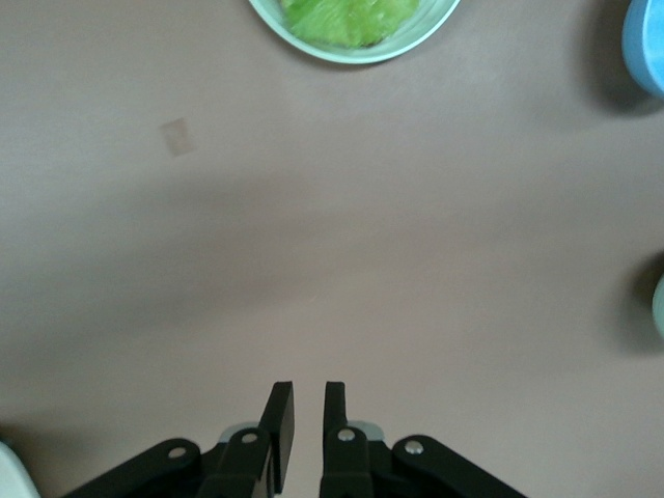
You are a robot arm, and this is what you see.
The approach depth from the fingertips to the green bowl at x=418, y=25 is about 192 mm.
In this image, the depth of the blue bowl at x=644, y=21 is roughly 316 mm.
To aim directly at the blue bowl at x=644, y=21, the end effector must shift, in its own camera frame, up.
